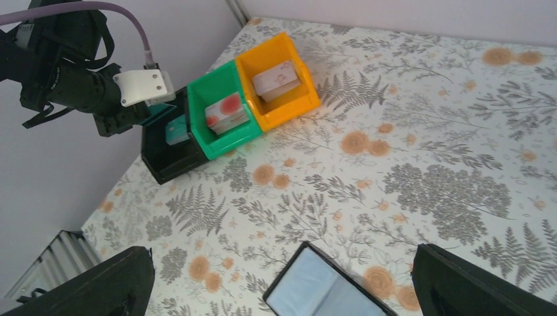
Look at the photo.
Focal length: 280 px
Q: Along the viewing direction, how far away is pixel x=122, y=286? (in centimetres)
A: Somewhere near 8.0 centimetres.
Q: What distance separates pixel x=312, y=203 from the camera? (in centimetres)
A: 45.7 centimetres, roughly.
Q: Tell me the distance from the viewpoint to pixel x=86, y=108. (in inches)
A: It's roughly 15.0 inches from the lens.
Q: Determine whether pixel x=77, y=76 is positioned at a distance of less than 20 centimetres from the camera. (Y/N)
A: N
